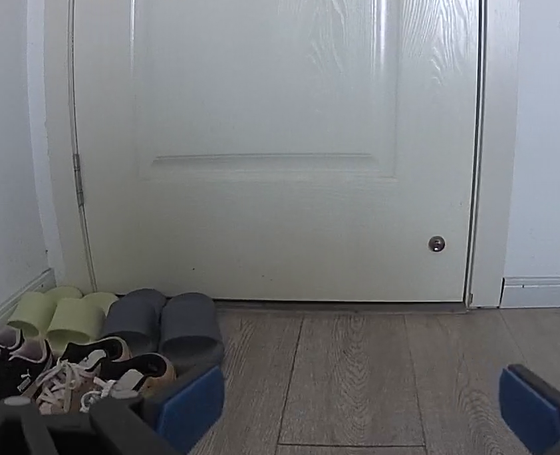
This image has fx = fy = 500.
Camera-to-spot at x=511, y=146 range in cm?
From the look of it, the spot at x=511, y=146 is 81.9cm from the camera.
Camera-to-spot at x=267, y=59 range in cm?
From the look of it, the spot at x=267, y=59 is 85.4cm from the camera.
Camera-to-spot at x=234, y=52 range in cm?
From the look of it, the spot at x=234, y=52 is 86.0cm from the camera.
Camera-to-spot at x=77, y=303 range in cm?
From the look of it, the spot at x=77, y=303 is 86.7cm from the camera.
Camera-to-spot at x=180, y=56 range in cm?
From the look of it, the spot at x=180, y=56 is 87.7cm from the camera.
